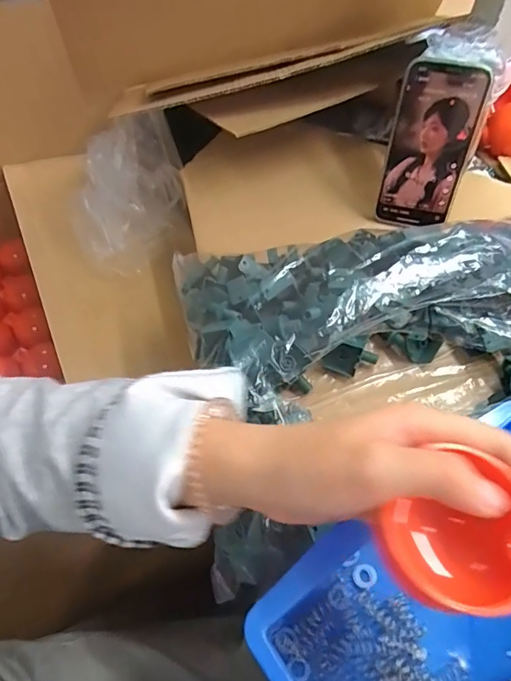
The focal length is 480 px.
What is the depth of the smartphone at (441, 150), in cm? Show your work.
Edges: (451, 60), (416, 225)
True size across the view ~ 15.8 cm
Size in the image = sqrt((451 - 416)**2 + (225 - 60)**2) = 169 px
Depth = focal length * true size / size in the image = 480 * 15.8 / 169 = 44.9 cm
